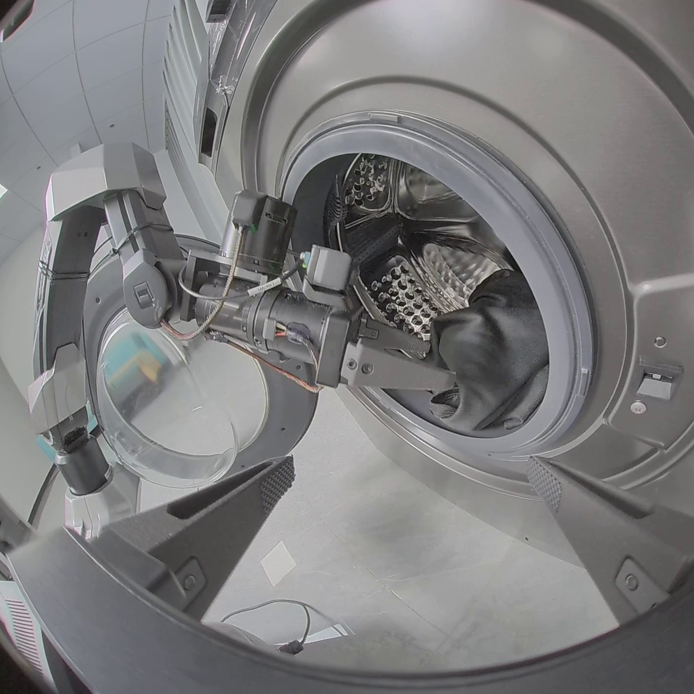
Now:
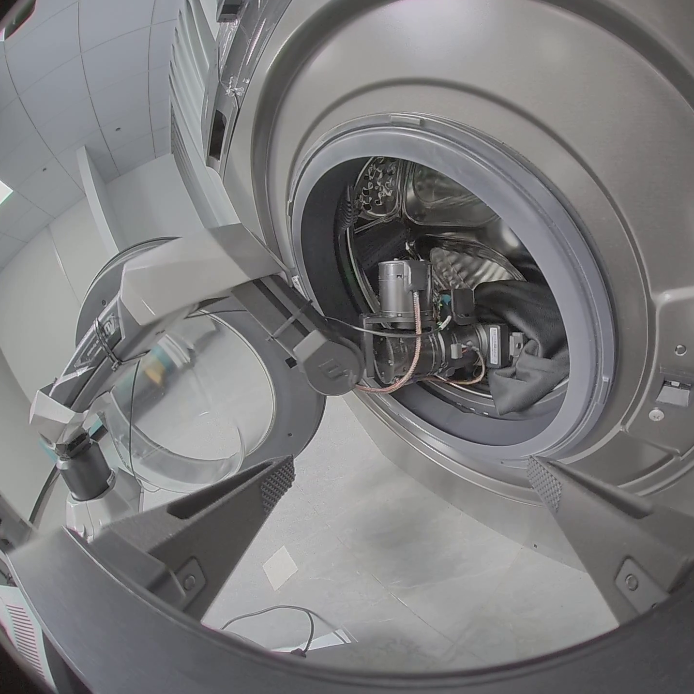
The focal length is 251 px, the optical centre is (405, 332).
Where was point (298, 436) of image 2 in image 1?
[292, 430]
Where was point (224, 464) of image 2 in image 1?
[218, 459]
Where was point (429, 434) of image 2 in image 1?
[420, 428]
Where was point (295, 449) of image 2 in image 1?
[289, 444]
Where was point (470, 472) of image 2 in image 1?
[460, 464]
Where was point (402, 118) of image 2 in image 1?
[380, 115]
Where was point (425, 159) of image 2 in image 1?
[403, 155]
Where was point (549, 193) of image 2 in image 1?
[522, 186]
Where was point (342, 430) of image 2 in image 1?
[336, 424]
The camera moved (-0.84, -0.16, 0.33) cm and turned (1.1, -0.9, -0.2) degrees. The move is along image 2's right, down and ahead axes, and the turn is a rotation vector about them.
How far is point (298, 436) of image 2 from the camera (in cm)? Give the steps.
Same point in image 1: (292, 430)
Lens distortion: too large to triangulate
Estimated depth ≈ 40.2 cm
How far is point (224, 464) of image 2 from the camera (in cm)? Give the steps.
Same point in image 1: (218, 459)
Lens distortion: too large to triangulate
Estimated depth ≈ 37.7 cm
